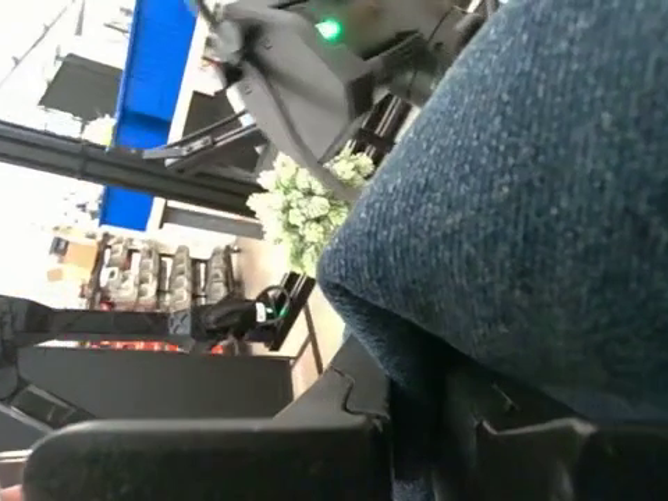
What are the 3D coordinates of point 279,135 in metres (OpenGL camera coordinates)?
(-0.030, 0.063, -0.251)

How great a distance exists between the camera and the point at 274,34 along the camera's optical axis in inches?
8.42

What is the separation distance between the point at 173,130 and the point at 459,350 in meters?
2.066

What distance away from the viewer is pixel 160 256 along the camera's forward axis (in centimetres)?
400.0

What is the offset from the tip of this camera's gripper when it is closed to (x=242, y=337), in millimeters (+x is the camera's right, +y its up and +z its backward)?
(-163, -121, -630)

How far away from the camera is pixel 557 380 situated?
0.067 metres

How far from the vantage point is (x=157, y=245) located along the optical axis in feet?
13.135

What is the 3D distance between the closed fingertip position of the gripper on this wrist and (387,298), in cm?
4.0

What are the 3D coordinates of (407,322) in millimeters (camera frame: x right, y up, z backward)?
(12, -12, -73)

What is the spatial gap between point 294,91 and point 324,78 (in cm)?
2.4

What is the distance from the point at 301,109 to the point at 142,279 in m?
3.979

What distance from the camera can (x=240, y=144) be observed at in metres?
0.510

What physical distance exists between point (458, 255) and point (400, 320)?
1.6 centimetres

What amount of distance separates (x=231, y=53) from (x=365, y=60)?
79mm

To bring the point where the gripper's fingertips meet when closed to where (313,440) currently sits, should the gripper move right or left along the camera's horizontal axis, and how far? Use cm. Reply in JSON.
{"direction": "left", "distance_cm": 1.8}

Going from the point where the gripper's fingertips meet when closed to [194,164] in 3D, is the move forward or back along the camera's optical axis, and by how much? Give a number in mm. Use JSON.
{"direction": "forward", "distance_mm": 406}

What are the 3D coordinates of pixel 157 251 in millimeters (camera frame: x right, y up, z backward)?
(-1523, -7, -4009)

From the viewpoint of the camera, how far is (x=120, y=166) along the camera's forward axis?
19.70 inches

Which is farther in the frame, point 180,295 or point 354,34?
point 180,295

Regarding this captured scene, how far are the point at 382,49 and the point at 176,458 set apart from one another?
0.212 m

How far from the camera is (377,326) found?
0.241ft

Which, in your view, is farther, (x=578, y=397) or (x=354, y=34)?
(x=354, y=34)

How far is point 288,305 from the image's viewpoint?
705mm

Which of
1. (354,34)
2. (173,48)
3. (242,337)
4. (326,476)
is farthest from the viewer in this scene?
(173,48)

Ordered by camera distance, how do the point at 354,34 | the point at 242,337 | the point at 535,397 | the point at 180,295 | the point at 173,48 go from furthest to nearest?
the point at 180,295, the point at 173,48, the point at 242,337, the point at 354,34, the point at 535,397

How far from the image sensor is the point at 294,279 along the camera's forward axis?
70.0 centimetres

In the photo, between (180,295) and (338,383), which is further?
(180,295)
